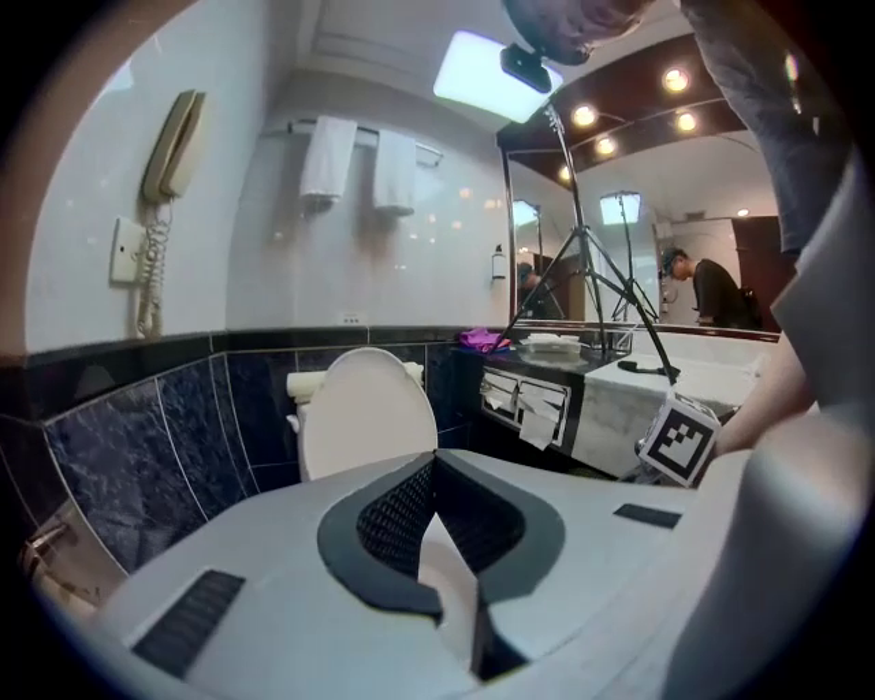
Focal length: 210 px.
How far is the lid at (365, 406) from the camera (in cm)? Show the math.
True span ≈ 30.6 cm
Endpoints: (306, 421), (423, 392)
Span in pixels = √((423 - 306)² + (421 - 392)²) = 121 px
Depth = focal length × true span / span in pixels = 210 × 30.6 / 121 = 53.1 cm
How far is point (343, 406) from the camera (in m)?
0.477
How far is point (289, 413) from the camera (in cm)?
58.2
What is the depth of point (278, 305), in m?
0.541
